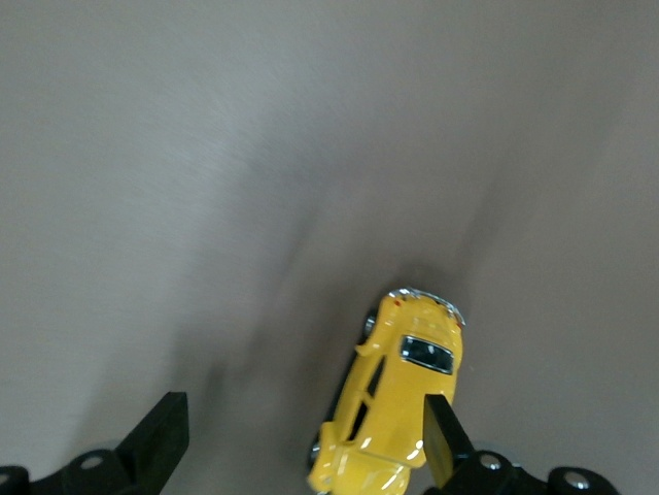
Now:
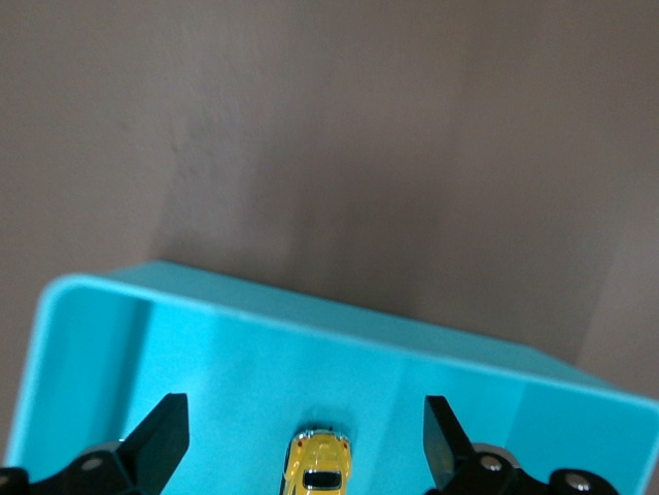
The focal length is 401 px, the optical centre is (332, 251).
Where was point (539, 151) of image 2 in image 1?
[561, 461]
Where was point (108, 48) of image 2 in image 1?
[11, 293]
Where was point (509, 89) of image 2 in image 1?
[535, 384]
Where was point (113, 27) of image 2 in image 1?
[23, 267]
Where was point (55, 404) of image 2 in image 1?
out of view
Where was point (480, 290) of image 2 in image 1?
out of view
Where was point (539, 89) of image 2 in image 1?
[573, 387]
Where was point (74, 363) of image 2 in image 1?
out of view
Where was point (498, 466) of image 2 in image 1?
on the gripper
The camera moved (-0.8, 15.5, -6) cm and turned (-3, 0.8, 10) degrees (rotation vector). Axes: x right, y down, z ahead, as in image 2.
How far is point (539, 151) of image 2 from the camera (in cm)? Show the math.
In image 1: (561, 461)
Lens distortion: small
Corrected for the turn = (561, 461) rotated by (3, -0.8, -10) degrees = (579, 393)
Parallax in y = 393 - 151 = 242 px
Pixels from centre = 393 - 251 = 142 px
Depth = (focal length · move down - pixels from centre · move ahead) / parallax = (401 · 15.5 - 142 · (-6)) / 242 = (6215.5 - (-852)) / 242 = 7067.5 / 242 = 29.2 cm
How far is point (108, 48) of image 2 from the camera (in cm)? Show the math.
In image 1: (11, 293)
Lens distortion: small
Corrected for the turn = (11, 293) rotated by (3, -0.8, -10) degrees = (15, 328)
Parallax in y = 328 - 48 = 280 px
Pixels from centre = 328 - 251 = 77 px
Depth = (focal length · move down - pixels from centre · move ahead) / parallax = (401 · 15.5 - 77 · (-6)) / 280 = (6215.5 - (-462)) / 280 = 6677.5 / 280 = 23.8 cm
